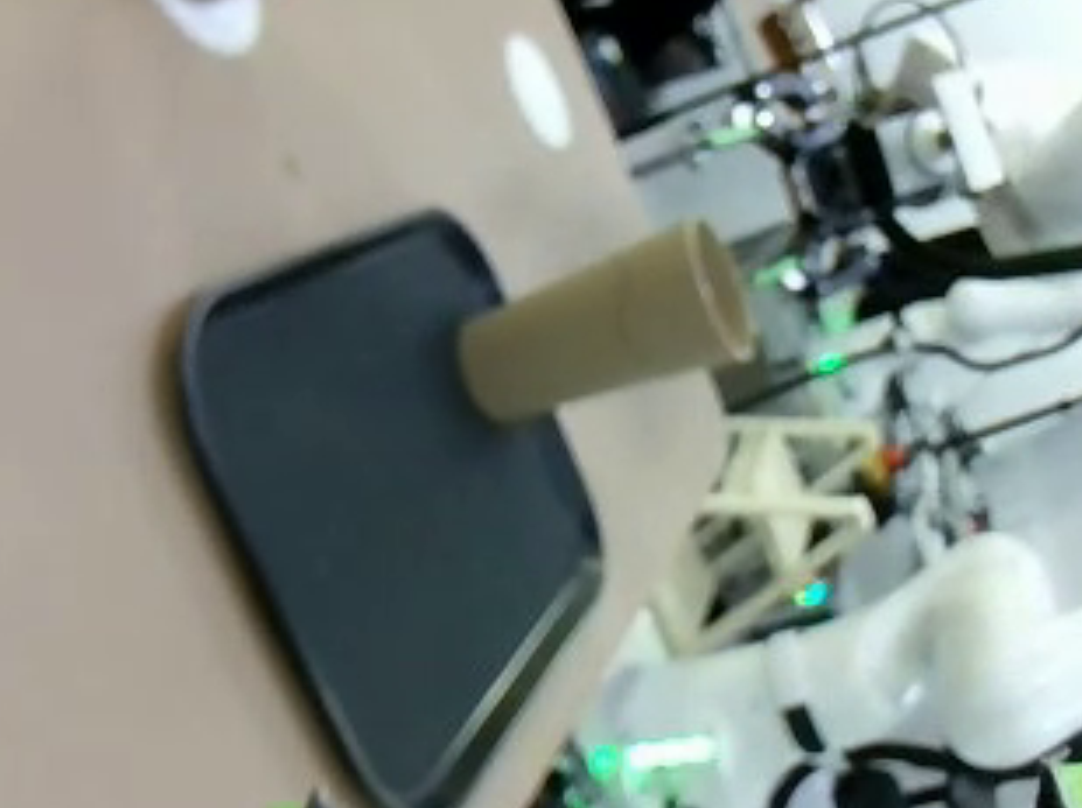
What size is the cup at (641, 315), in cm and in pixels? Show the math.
Real size ≈ 17.3 cm
Opposite edges: (462, 375), (741, 282)
Size in pixels = √((741 − 462)² + (375 − 282)²) = 294 px
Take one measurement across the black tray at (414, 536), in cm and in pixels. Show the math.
Real size ≈ 26.0 cm
Opposite edges: (300, 265), (503, 734)
Size in pixels = √((503 − 300)² + (734 − 265)²) = 511 px
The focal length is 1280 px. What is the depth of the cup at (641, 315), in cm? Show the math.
Distance from the camera = focal length × real size ÷ size in pixels = 1280 × 17.3 ÷ 294 = 75.3 cm
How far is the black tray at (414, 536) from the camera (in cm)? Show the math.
Distance from the camera = focal length × real size ÷ size in pixels = 1280 × 26.0 ÷ 511 = 65.1 cm
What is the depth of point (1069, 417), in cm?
276.4
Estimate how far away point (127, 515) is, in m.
0.465
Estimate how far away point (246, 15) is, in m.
0.654
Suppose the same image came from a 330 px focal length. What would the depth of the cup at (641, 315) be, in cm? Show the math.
Distance from the camera = focal length × real size ÷ size in pixels = 330 × 17.3 ÷ 294 = 19.4 cm
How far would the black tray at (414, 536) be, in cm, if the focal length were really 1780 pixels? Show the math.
Distance from the camera = focal length × real size ÷ size in pixels = 1780 × 26.0 ÷ 511 = 90.6 cm
